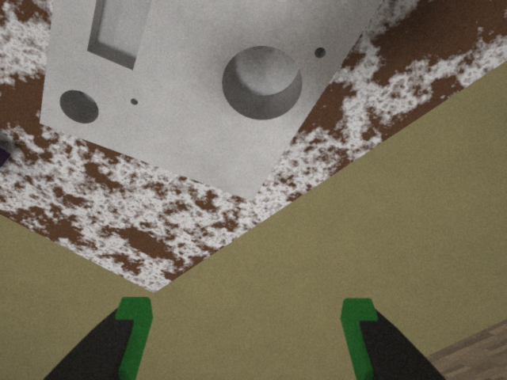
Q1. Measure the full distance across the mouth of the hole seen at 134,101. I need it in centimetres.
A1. 0.4

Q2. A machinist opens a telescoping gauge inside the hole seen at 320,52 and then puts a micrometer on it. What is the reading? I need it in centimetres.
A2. 0.6

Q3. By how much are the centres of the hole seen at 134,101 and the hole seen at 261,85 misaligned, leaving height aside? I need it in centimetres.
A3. 8.0

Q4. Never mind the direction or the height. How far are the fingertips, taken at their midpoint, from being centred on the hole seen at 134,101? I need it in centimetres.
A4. 7.7

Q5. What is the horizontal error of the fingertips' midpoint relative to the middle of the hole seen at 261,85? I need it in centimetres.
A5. 1.0

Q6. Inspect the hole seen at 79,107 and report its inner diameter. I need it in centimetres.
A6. 2.4

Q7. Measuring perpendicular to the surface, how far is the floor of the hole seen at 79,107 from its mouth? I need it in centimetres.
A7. 2.7

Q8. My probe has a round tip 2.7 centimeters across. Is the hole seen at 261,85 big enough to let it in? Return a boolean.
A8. true

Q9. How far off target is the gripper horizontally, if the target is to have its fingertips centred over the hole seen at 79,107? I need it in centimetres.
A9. 11.3

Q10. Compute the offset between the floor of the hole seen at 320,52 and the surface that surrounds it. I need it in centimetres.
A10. 1.1

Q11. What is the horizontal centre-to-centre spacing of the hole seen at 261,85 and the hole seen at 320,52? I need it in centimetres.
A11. 3.8

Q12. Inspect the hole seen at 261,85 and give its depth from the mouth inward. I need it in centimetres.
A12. 3.2

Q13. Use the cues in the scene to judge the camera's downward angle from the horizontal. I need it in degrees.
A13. 48

